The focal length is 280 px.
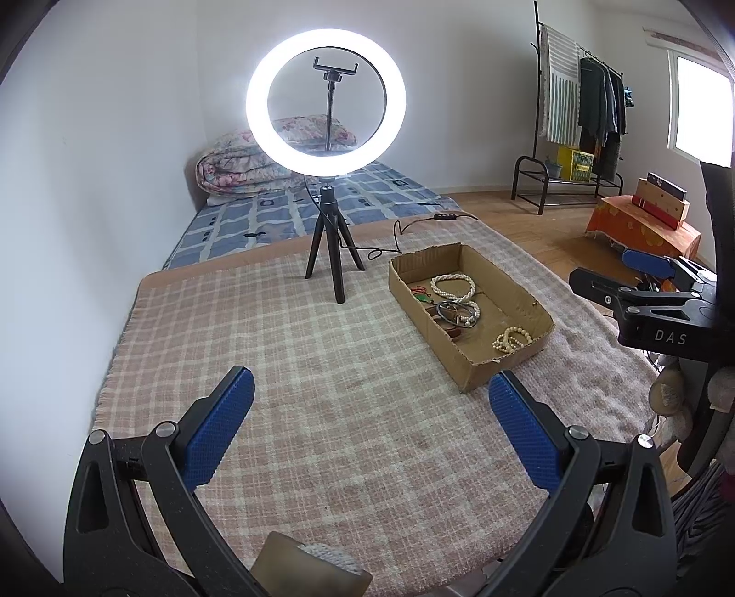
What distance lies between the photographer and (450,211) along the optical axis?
84.8cm

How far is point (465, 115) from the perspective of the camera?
1695 millimetres

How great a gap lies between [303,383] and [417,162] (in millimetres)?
1839

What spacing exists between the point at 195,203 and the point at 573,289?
1383mm

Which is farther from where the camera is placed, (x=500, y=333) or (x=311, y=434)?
(x=500, y=333)

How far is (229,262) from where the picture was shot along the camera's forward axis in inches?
25.42

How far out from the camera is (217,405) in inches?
2.93

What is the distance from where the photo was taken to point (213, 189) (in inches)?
41.81

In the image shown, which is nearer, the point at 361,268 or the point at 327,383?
the point at 327,383

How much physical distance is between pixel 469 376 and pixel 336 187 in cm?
104.5

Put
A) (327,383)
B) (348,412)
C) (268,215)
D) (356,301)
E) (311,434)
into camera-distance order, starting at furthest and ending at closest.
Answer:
(268,215)
(356,301)
(327,383)
(348,412)
(311,434)

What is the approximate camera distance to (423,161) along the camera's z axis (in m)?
1.837

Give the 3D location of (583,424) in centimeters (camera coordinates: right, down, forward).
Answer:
(29.0, 18.2, 26.8)

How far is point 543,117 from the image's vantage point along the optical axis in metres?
1.452

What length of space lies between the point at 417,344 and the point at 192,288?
50.3 cm

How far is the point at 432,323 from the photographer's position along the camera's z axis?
370mm

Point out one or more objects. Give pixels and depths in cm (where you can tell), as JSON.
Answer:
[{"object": "white pearl necklace", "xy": [453, 285]}, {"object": "shallow cardboard tray", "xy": [473, 368], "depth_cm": 30.8}, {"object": "black tripod", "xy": [333, 239], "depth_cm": 49.0}, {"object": "cream bead bracelet", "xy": [512, 340]}]

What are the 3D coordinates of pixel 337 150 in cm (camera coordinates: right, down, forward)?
(-5.2, -23.0, 42.4)
